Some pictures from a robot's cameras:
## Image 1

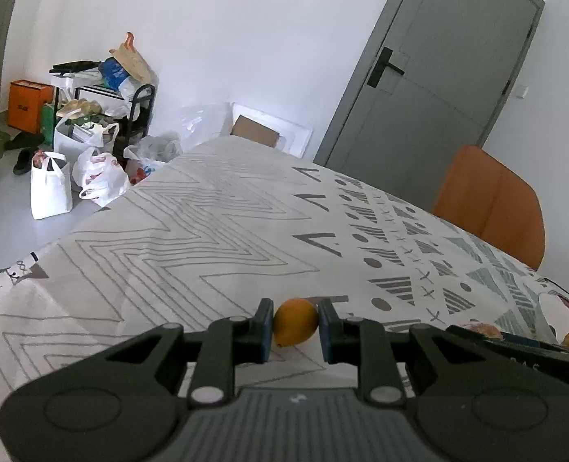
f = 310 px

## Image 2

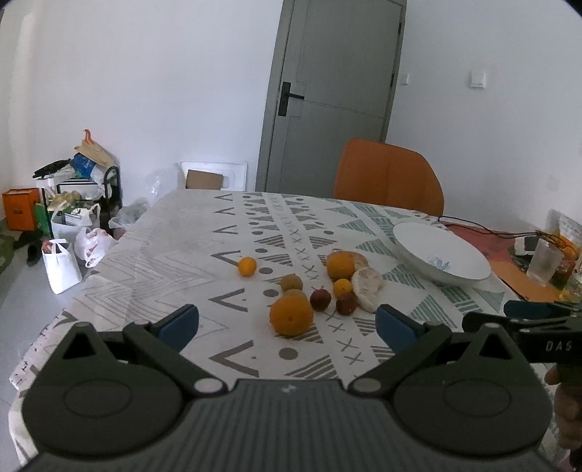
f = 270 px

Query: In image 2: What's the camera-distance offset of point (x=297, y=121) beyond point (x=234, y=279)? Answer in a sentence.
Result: My estimate is 53.3 inches.
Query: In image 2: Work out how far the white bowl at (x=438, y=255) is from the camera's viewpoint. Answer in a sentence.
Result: It's roughly 18.9 inches from the lens.
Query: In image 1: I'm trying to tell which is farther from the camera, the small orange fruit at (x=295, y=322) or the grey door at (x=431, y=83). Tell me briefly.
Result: The grey door, by depth.
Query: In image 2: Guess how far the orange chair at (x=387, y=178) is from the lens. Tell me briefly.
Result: 38.2 inches from the camera.
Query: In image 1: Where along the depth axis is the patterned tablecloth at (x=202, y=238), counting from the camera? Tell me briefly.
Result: About 8.7 inches from the camera.
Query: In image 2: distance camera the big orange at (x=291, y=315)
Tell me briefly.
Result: Looks like 10.2 inches.
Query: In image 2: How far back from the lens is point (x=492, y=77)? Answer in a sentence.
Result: Its depth is about 31.4 inches.
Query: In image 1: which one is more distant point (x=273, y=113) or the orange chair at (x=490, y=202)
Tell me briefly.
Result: Point (x=273, y=113), I'd say.
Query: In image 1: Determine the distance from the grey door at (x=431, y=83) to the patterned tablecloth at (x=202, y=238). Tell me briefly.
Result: Approximately 65.4 inches.
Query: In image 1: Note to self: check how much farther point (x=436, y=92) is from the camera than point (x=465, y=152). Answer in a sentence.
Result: Point (x=436, y=92) is 28.7 inches farther back.
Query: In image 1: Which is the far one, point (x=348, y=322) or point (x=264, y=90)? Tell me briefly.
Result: Probably point (x=264, y=90).
